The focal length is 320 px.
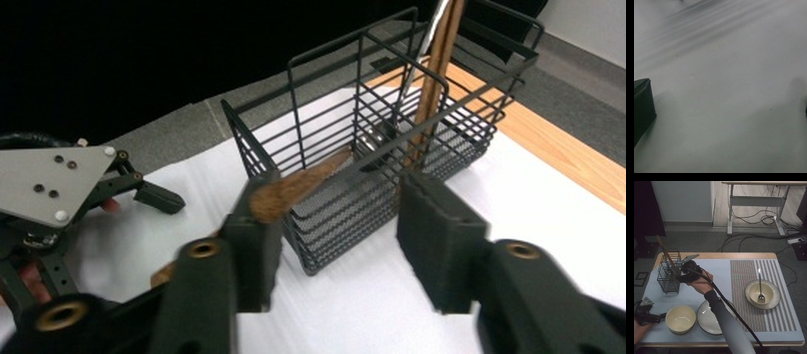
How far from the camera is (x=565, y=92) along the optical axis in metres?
1.331

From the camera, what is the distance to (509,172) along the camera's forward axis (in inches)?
12.40

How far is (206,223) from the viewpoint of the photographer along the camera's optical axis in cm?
29.9

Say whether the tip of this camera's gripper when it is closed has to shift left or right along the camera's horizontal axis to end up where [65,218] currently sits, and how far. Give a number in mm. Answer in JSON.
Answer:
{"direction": "left", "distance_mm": 144}

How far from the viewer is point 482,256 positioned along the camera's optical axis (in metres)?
0.072

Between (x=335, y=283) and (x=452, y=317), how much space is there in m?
0.090

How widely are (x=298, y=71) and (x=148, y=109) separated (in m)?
0.585

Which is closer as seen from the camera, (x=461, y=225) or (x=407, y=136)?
(x=461, y=225)

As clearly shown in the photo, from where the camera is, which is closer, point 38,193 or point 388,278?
point 38,193

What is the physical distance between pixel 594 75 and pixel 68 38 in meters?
1.923

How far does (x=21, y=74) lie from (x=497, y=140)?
3.737 ft

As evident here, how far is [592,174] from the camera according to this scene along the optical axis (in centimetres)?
33.2

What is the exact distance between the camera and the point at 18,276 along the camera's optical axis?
0.641ft

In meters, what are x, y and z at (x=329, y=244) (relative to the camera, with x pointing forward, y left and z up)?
(0.243, -0.014, -0.051)

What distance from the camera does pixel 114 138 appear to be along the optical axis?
1119 mm

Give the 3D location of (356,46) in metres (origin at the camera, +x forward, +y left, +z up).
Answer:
(1.365, -0.190, 0.553)

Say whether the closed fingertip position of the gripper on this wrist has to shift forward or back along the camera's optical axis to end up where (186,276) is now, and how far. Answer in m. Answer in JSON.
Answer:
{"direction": "back", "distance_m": 0.052}

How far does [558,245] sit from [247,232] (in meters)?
0.299

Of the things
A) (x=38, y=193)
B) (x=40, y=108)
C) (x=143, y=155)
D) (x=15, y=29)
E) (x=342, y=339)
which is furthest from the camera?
(x=143, y=155)

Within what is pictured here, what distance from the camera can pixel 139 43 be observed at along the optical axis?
0.960 m

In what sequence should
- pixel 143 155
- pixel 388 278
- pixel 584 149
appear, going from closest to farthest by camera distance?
pixel 388 278 → pixel 584 149 → pixel 143 155

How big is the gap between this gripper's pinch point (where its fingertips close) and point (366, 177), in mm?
213

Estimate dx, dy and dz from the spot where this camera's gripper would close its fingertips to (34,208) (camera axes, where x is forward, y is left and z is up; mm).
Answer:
(57, 156, -11)

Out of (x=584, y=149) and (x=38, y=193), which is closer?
(x=38, y=193)

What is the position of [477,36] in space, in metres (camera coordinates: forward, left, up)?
(1.220, -0.634, 0.537)

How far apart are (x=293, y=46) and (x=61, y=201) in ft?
3.905

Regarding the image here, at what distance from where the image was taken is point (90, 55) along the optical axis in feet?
3.004
